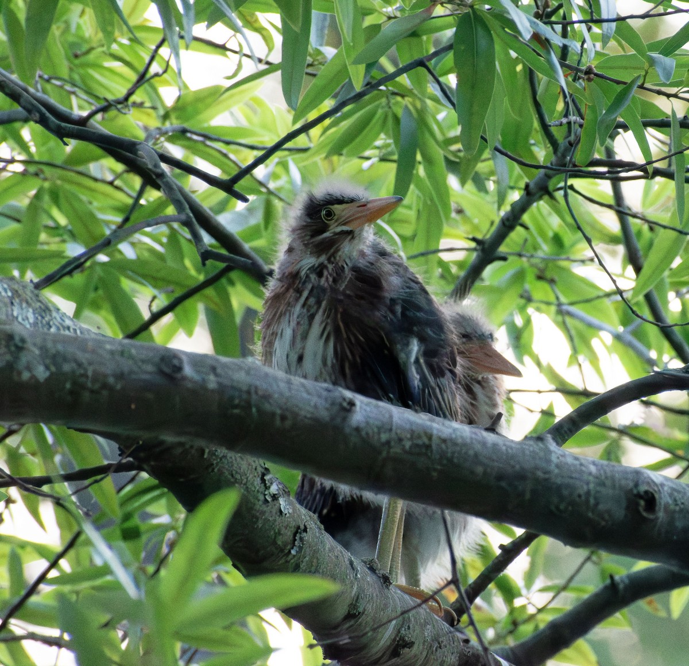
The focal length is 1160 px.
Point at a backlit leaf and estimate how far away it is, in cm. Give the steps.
Location: (473, 76)
Edges: (472, 154), (475, 10)
Size in the image = √((475 - 472)² + (154 - 10)²) = 144 px
Actual size ≈ 7.8 cm
Distance from the camera = focal length × actual size / size in the image = 1160 × 7.8 / 144 = 62.8 cm
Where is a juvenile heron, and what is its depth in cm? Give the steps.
Location: (368, 357)
Edges: (324, 186), (421, 586)
Size in the image = √((421 - 324)² + (586 - 186)²) = 412 px
Actual size ≈ 27.7 cm
Distance from the camera = focal length × actual size / size in the image = 1160 × 27.7 / 412 = 78.0 cm
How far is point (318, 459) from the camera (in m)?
0.51
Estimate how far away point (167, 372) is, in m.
0.48
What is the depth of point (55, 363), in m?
0.47
